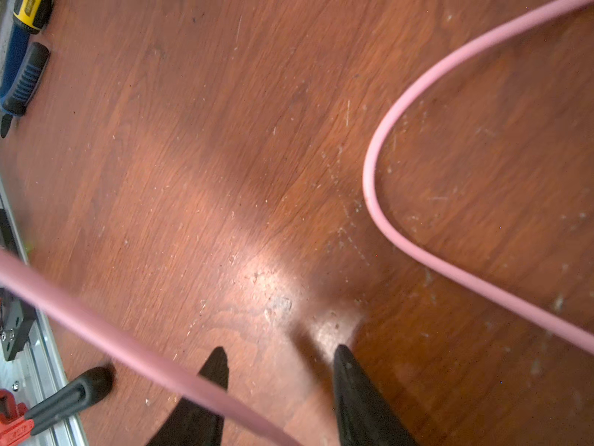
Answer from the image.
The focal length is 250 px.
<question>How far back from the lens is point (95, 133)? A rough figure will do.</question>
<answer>Around 22 cm.</answer>
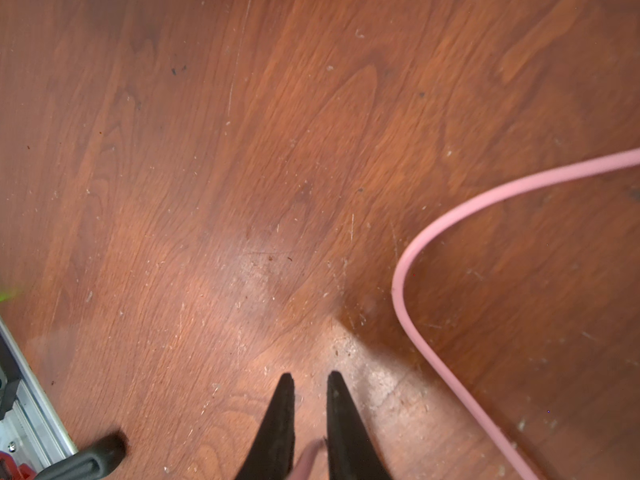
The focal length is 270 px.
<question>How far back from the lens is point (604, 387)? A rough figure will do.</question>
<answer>Around 9 cm.</answer>
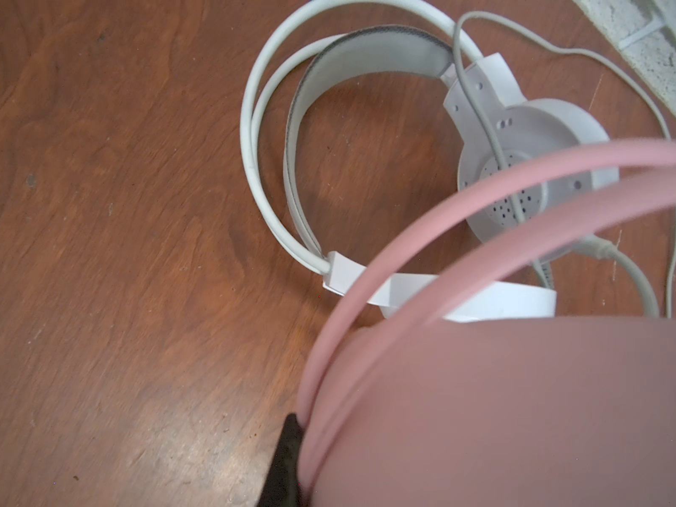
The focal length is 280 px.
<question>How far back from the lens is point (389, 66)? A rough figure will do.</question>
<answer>Around 22 cm.</answer>
